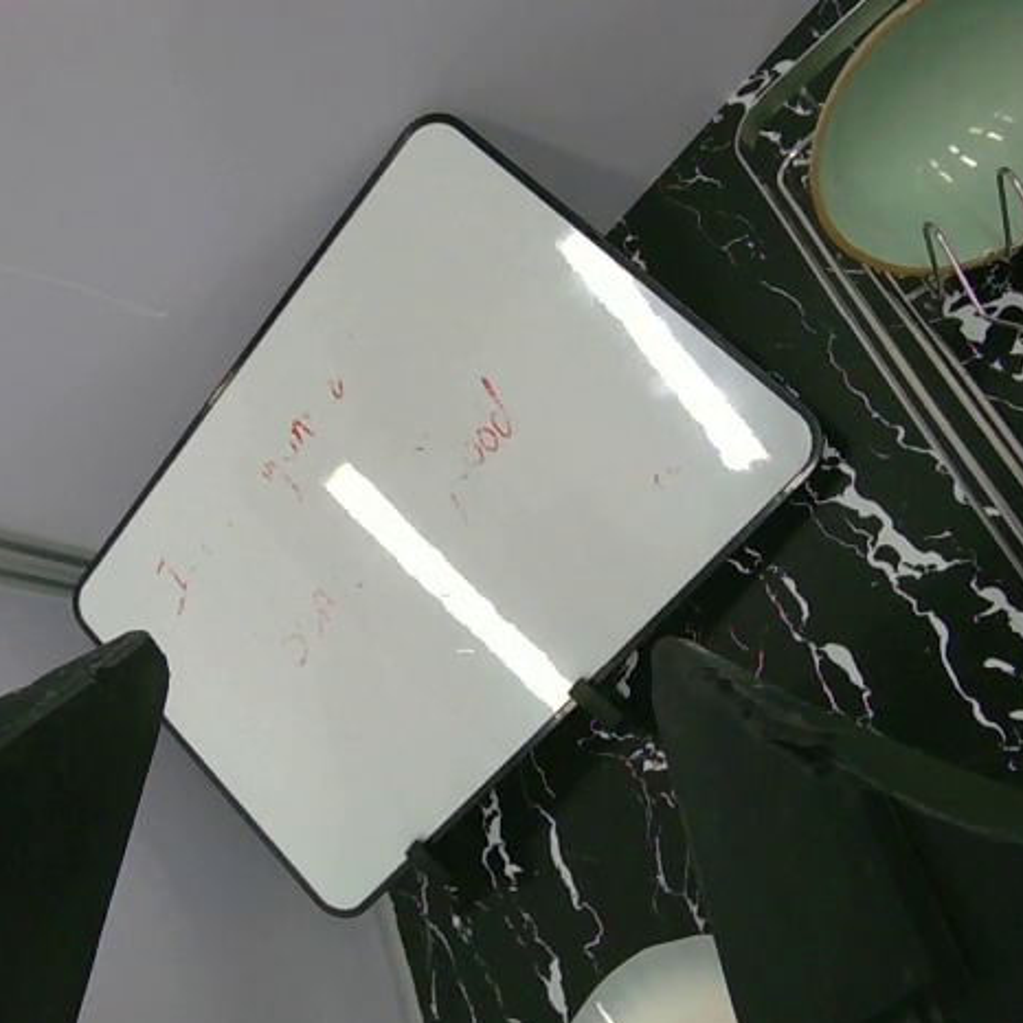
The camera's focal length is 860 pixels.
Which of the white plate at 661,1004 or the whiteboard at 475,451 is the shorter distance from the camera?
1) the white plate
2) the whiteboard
1) the white plate
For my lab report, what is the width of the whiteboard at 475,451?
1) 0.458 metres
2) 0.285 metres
2) 0.285 metres
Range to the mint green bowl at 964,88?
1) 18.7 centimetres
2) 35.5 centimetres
2) 35.5 centimetres
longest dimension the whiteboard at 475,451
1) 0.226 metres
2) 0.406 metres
2) 0.406 metres
